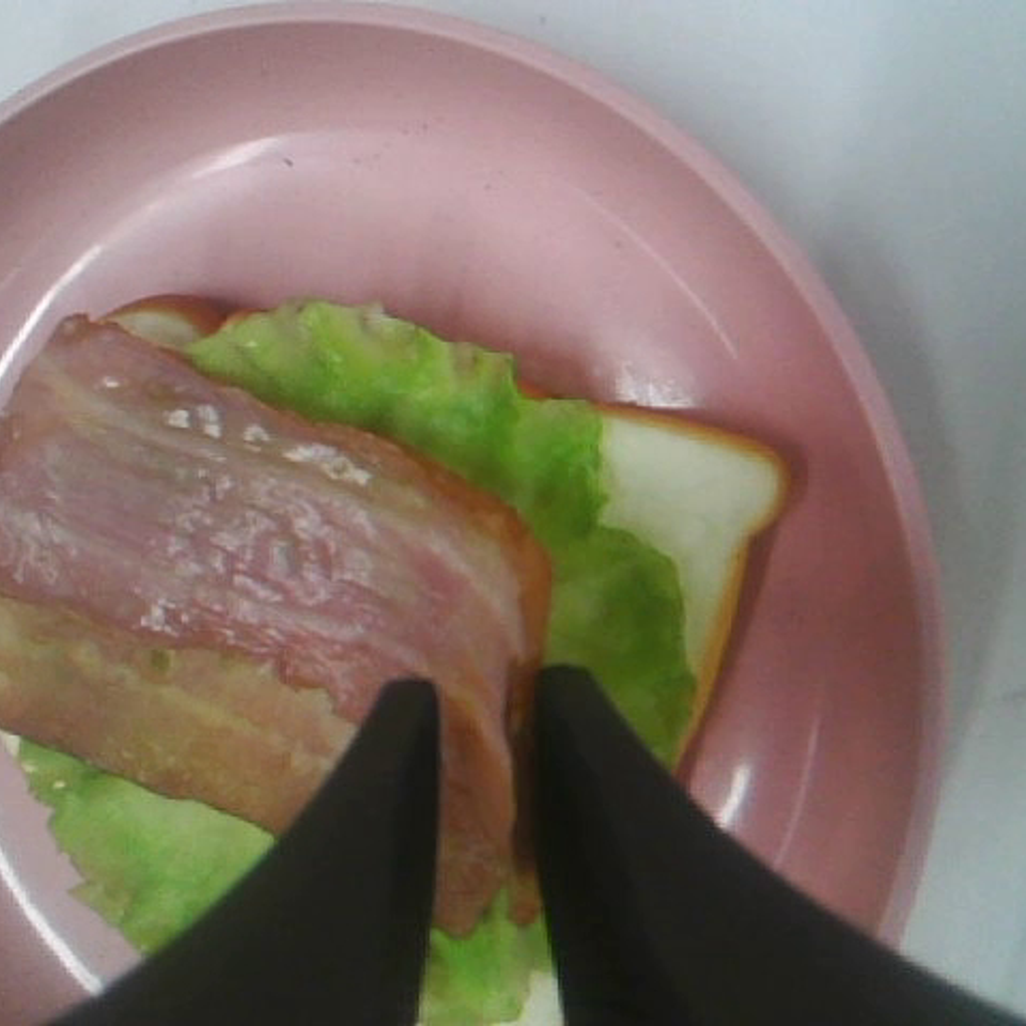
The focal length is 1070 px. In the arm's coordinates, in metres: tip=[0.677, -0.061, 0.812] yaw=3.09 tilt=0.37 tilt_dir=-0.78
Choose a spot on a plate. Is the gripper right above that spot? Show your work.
Plate: at (415, 161)
Going straight down, the gripper lands at: (543, 643)
Gap right in the image ≈ -0.030 m
Gap up in the image ≈ 0.078 m
Image right, in the arm's axes = (cos(yaw), sin(yaw)) = (cos(3.09), sin(3.09)) = (-0.999, 0.052)
Image up, in the arm's axes = (-sin(yaw), cos(yaw)) = (-0.052, -0.999)
Move = gap right × image right + gap up × image up = -0.030 × (-0.999, 0.052) + 0.078 × (-0.052, -0.999) = (0.026, -0.079) m
New position = tip + move = (0.677, -0.061) + (0.026, -0.079) = (0.703, -0.140) m
Length of the move = √(0.026² + (-0.079)²) = 0.083 m
Lined up (within 0.02 m)? 0.083 ≥ 0.02, so no
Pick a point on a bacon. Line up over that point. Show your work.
Bacon: at (182, 576)
Going straight down, the gripper lands at: (543, 643)
Gap right in the image ≈ -0.059 m
Gap up in the image ≈ 0.008 m
Image right, in the arm's axes = (cos(yaw), sin(yaw)) = (cos(3.09), sin(3.09)) = (-0.999, 0.052)
Image up, in the arm's axes = (-sin(yaw), cos(yaw)) = (-0.052, -0.999)
Move = gap right × image right + gap up × image up = -0.059 × (-0.999, 0.052) + 0.008 × (-0.052, -0.999) = (0.059, -0.011) m
New position = tip + move = (0.677, -0.061) + (0.059, -0.011) = (0.736, -0.072) m
Length of the move = √(0.059² + (-0.011)²) = 0.060 m
Lined up before the move (within 0.02 m)? 0.060 ≥ 0.02, so no
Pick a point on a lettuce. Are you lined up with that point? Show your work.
Lettuce: at (154, 856)
Going straight down, the gripper lands at: (543, 643)
Gap right in the image ≈ -0.067 m
Gap up in the image ≈ -0.043 m
Image right, in the arm's axes = (cos(yaw), sin(yaw)) = (cos(3.09), sin(3.09)) = (-0.999, 0.052)
Image up, in the arm's axes = (-sin(yaw), cos(yaw)) = (-0.052, -0.999)
Move = gap right × image right + gap up × image up = -0.067 × (-0.999, 0.052) + (-0.043) × (-0.052, -0.999) = (0.069, 0.039) m
New position = tip + move = (0.677, -0.061) + (0.069, 0.039) = (0.746, -0.022) m
Length of the move = √(0.069² + 0.039²) = 0.079 m
Lined up (within 0.02 m)? 0.079 ≥ 0.02, so no
